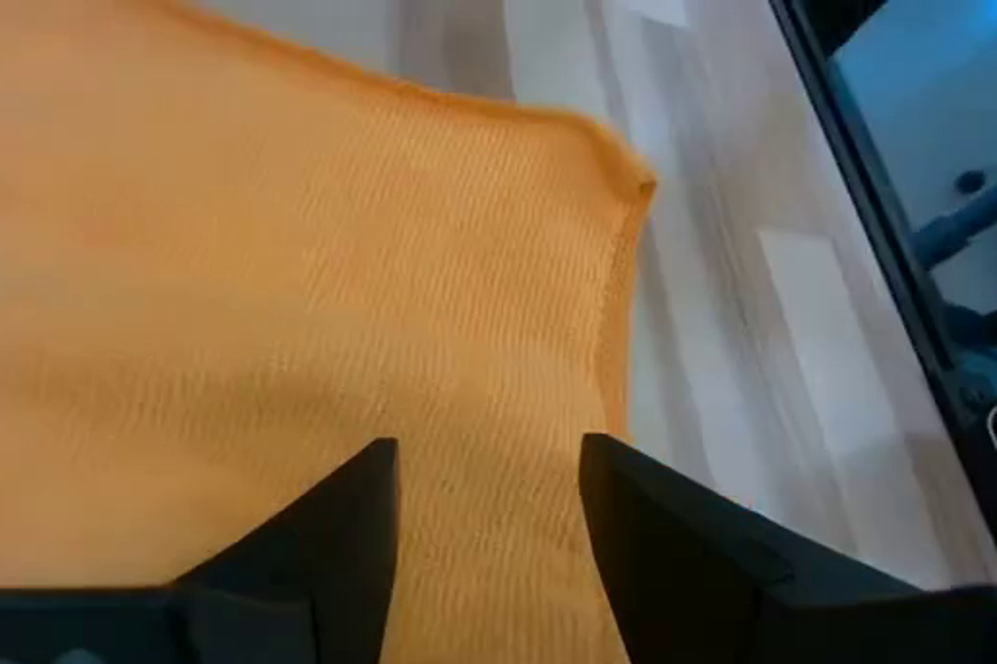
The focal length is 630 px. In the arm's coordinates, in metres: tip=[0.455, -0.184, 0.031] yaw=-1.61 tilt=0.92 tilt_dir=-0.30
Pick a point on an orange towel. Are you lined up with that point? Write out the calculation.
Orange towel: at (198, 258)
Spot straight below the gripper: (435, 508)
Gap right in the picture ≈ -0.057 m
Gap up in the picture ≈ 0.053 m
Picture right, in the arm's axes = (cos(yaw), sin(yaw)) = (cos(-1.61), sin(-1.61)) = (-0.039, -0.999)
Picture up, in the arm's axes = (-sin(yaw), cos(yaw)) = (0.999, -0.039)
Move = gap right × picture right + gap up × picture up = -0.057 × (-0.039, -0.999) + 0.053 × (0.999, -0.039) = (0.055, 0.055) m
Goal = tip + move = (0.455, -0.184) + (0.055, 0.055) = (0.510, -0.129) m
Distance to move = √(0.055² + 0.055²) = 0.078 m
Lined up (within 0.02 m)? 0.078 ≥ 0.02, so no
